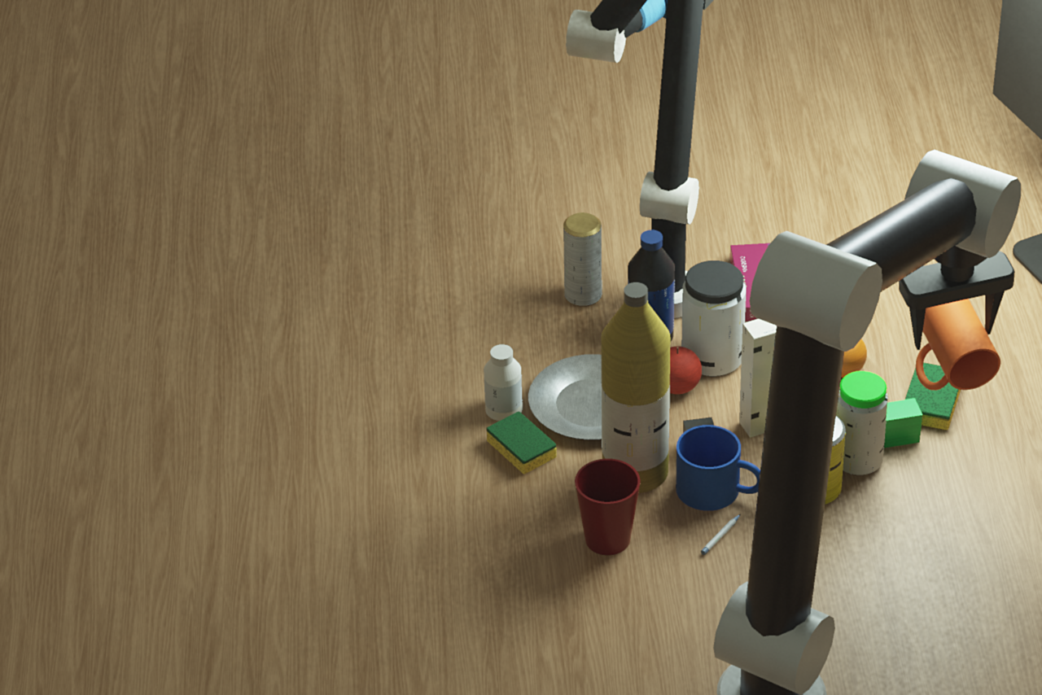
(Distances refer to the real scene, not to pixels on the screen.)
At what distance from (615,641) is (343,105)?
120.8 cm

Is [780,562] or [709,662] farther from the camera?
[709,662]

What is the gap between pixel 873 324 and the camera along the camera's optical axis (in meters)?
3.95

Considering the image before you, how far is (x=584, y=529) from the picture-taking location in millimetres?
3610

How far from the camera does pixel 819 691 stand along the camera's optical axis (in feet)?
11.12

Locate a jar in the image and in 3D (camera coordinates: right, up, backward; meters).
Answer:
(714, 316), at (0.260, 0.042, -3.798)

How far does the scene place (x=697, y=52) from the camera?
377.0 centimetres

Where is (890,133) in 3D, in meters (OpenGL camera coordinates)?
(0.562, 0.325, -4.286)

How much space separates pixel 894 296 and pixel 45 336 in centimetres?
120.0

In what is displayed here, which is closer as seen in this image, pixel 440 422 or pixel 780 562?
pixel 780 562

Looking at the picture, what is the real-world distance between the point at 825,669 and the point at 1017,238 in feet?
2.96

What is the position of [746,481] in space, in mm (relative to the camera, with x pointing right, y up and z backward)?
(298, -177, -3718)

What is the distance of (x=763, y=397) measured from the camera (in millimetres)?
3743

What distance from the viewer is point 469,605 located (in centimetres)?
356.0

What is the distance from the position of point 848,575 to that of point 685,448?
28.0 centimetres

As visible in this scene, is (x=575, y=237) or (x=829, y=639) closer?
(x=829, y=639)

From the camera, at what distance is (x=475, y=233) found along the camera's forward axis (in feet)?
13.54

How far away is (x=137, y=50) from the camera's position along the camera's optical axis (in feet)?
14.77

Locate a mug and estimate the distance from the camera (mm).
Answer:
(711, 468), 3629 mm
